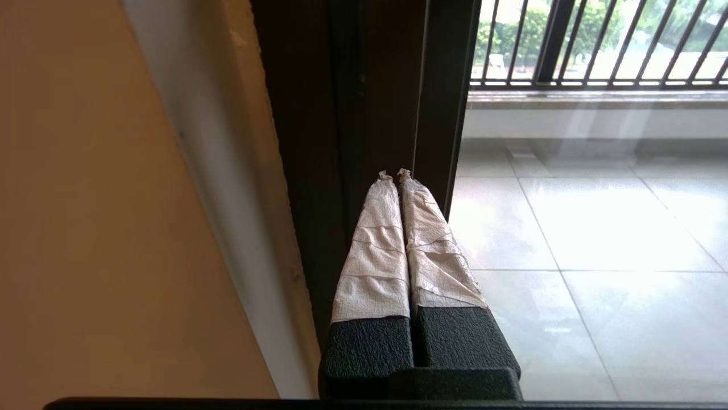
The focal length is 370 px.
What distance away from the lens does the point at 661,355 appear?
4.362 ft

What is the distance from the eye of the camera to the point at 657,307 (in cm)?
147.4

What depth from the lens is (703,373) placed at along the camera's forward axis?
4.164 ft

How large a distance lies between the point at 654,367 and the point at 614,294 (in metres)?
0.315

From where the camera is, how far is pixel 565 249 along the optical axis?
173.2 centimetres

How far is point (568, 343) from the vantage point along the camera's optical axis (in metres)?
1.389

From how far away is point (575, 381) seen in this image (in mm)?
1275

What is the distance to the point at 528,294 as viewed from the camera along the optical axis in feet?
5.126

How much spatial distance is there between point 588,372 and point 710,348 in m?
0.474

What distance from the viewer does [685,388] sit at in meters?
1.237

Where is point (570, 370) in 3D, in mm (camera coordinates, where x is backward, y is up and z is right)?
(-1304, -571, 730)

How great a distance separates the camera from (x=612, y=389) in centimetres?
124.7

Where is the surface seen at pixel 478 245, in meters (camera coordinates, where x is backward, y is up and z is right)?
(-1.777, -0.171, 0.544)

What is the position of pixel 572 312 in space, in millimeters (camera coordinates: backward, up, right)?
(-1486, -413, 839)
